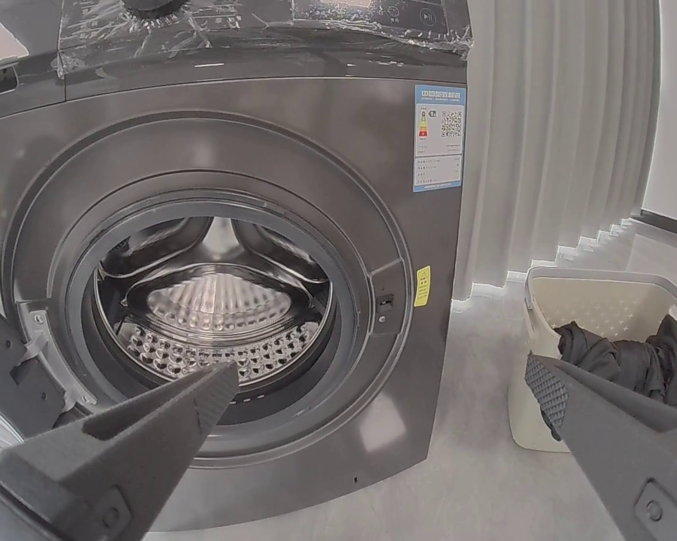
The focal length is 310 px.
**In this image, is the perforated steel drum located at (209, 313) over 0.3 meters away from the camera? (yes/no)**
Yes

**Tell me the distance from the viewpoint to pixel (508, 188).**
0.94 meters

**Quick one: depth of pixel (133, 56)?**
0.17 meters

